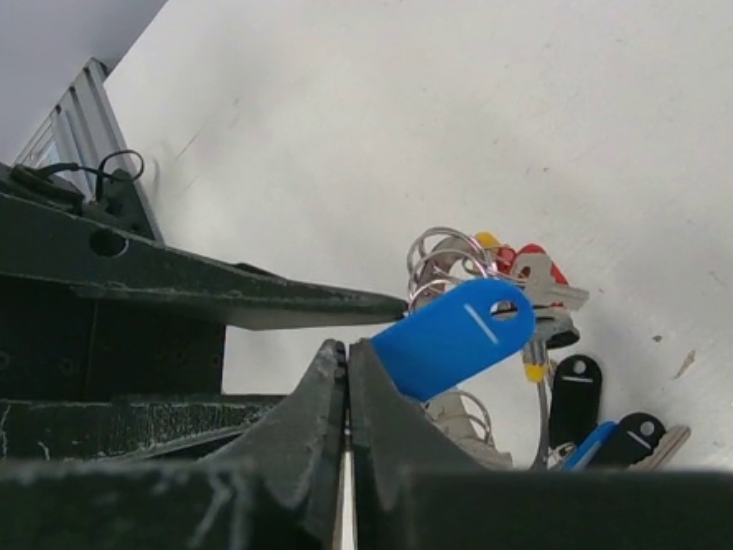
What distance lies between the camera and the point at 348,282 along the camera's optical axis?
40.9 centimetres

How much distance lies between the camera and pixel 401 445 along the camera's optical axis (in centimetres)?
8.5

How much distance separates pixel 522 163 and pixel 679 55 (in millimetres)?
94

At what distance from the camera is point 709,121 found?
12.20 inches

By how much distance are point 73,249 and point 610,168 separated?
0.267 m

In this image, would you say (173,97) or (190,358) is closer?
(190,358)

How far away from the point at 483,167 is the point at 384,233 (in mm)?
73

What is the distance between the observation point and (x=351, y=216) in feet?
1.397

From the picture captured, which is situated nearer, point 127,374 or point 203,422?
point 203,422

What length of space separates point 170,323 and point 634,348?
0.691ft

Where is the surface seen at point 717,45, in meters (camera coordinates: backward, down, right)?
(-0.319, -0.114, 0.174)

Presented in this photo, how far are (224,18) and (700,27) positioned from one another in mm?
420

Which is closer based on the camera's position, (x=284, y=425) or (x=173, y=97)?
(x=284, y=425)

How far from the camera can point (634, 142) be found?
0.328m

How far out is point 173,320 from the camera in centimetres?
20.1

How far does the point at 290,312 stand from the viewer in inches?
6.71

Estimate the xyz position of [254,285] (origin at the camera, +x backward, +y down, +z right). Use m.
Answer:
(-0.168, 0.003, -0.029)

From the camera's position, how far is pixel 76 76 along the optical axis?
0.743 metres

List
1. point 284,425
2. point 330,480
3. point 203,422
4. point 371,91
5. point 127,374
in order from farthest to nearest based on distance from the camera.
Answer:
point 371,91 > point 127,374 > point 203,422 > point 284,425 > point 330,480

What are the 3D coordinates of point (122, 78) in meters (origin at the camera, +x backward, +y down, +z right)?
(-0.682, -0.211, -0.262)

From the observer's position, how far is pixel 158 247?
169 millimetres

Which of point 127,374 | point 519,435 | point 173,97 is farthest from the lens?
point 173,97

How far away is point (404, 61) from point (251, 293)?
12.53 inches
